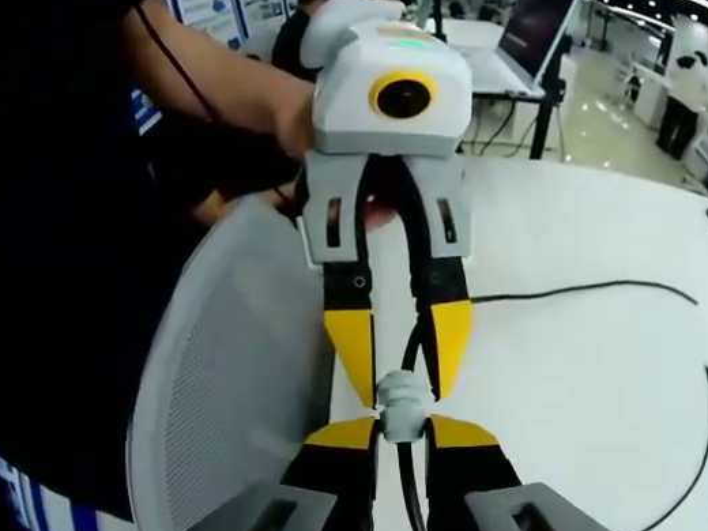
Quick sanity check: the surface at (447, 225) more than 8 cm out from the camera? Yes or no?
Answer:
Yes
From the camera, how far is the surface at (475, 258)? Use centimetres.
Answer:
36 cm
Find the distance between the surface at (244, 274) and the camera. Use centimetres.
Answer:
28 cm
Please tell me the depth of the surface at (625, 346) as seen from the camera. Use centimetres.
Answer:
23 cm
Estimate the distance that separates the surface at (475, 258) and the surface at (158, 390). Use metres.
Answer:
0.39 m
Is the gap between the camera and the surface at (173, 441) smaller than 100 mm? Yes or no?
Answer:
No
